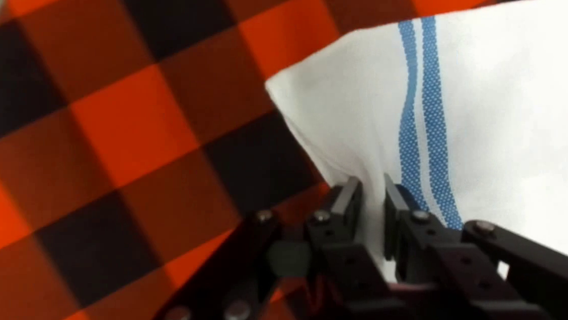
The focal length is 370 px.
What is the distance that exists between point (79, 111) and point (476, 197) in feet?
0.634

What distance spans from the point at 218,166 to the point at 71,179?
6.5 cm

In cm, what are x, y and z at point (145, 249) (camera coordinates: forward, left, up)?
(17.6, 6.5, -4.2)

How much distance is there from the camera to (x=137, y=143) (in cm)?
17.1

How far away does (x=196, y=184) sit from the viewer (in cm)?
17.6

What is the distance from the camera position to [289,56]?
0.574 ft

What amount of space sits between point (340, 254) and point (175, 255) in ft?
0.337

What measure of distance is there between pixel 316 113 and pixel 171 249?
9.3 centimetres

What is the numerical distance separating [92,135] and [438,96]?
16.4 centimetres

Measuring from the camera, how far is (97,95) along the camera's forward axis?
0.552ft

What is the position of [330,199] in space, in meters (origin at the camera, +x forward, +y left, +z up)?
(0.144, -0.018, -0.015)

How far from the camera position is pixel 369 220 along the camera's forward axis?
127 millimetres

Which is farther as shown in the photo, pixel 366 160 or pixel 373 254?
pixel 366 160

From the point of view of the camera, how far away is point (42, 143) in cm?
16.8

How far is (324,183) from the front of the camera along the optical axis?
183mm

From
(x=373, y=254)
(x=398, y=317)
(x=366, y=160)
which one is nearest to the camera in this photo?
(x=398, y=317)

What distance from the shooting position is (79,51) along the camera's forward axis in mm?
166

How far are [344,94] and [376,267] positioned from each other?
0.092 metres

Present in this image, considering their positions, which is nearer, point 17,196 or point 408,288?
point 408,288

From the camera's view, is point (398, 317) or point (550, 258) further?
point (550, 258)

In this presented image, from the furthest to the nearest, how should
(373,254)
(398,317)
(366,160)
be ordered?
(366,160) → (373,254) → (398,317)

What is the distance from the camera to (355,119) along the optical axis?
0.551 feet

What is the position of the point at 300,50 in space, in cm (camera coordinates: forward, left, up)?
(17.5, -0.8, 5.2)
